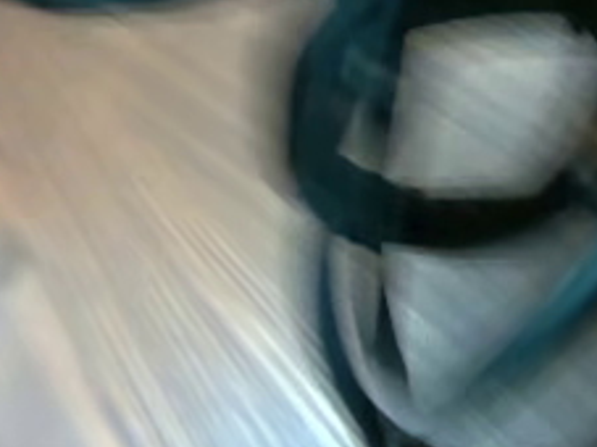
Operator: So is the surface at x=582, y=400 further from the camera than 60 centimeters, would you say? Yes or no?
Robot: no
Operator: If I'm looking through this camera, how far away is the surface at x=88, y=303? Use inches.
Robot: Roughly 19.3 inches from the viewpoint.
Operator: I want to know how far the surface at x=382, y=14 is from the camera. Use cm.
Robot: Its depth is about 16.5 centimeters.
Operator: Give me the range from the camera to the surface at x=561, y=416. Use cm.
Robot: The depth is 25.0 centimeters.
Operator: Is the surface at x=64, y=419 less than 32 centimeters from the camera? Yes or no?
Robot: no
